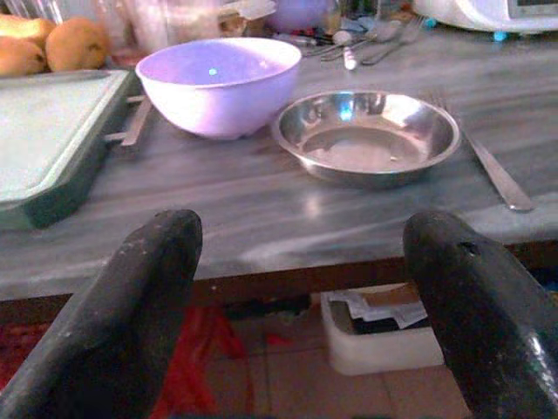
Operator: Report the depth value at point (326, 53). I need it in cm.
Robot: 50.4 centimeters
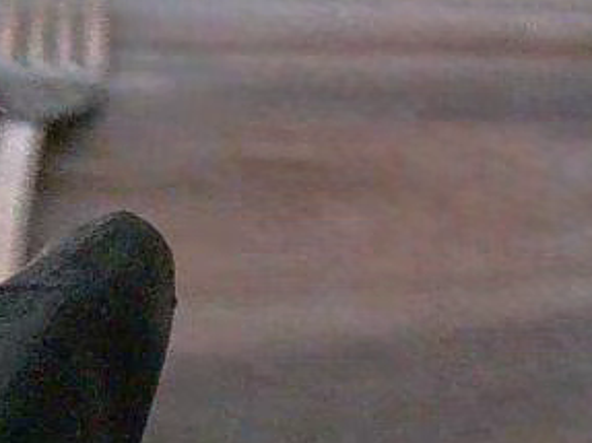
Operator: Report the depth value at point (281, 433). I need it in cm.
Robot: 11.5 centimeters
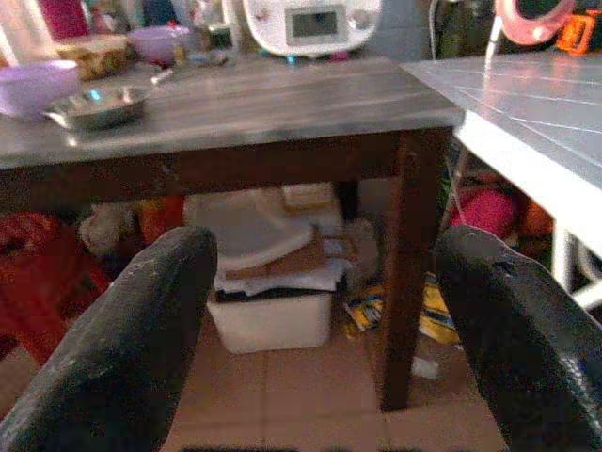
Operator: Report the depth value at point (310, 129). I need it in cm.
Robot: 44.6 centimeters
